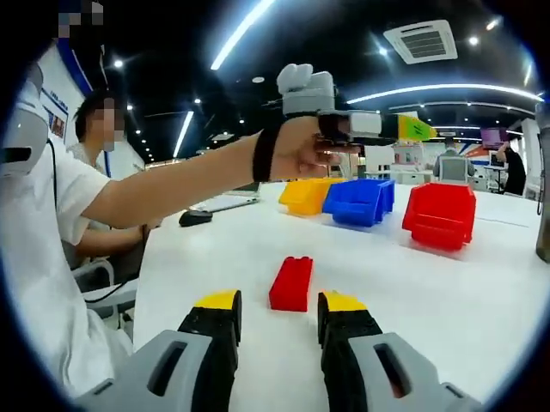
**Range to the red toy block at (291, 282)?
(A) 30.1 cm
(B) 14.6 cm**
B

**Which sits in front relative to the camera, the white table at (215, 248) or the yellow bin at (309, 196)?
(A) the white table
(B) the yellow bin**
A

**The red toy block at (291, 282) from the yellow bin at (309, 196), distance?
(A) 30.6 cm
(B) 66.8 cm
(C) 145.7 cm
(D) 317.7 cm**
A

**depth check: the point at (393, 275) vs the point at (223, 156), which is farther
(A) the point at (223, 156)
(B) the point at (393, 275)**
A

